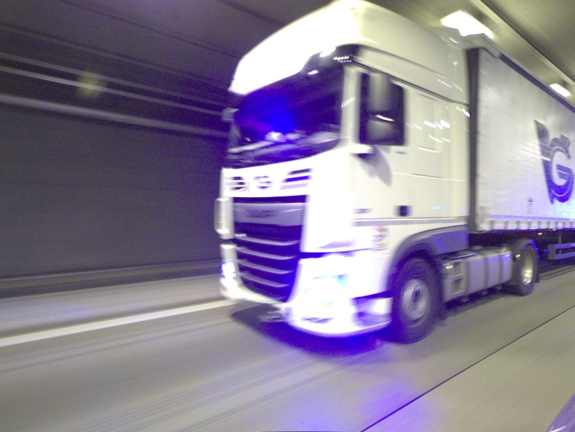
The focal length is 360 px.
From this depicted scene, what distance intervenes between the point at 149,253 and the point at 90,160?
2.45 metres

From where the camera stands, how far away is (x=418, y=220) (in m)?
4.08

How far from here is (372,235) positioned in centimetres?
361

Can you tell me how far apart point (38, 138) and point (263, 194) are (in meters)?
5.63

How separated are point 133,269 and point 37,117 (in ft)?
12.0

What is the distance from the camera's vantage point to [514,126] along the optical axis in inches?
230

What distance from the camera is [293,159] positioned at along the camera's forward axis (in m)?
4.45

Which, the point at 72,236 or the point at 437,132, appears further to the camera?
the point at 72,236

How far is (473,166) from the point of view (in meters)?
5.25

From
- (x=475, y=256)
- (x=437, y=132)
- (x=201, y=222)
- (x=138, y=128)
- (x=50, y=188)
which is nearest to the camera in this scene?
(x=437, y=132)

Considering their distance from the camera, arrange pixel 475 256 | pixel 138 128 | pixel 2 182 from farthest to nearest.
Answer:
1. pixel 138 128
2. pixel 2 182
3. pixel 475 256

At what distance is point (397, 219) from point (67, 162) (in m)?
7.30

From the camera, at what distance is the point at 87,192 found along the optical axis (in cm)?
816

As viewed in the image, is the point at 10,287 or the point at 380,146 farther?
the point at 10,287

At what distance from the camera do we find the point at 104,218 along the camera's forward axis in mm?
8350

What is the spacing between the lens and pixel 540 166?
6611mm

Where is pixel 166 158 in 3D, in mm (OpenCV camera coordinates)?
(-3090, -1421, 9257)

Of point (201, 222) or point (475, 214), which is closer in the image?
point (475, 214)

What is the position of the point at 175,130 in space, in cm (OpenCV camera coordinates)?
(-289, -213, 937)

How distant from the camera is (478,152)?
523 cm

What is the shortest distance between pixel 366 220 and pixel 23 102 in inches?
289

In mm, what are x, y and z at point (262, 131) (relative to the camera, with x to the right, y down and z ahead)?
(-379, -1267, 5595)

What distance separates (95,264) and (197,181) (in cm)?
310
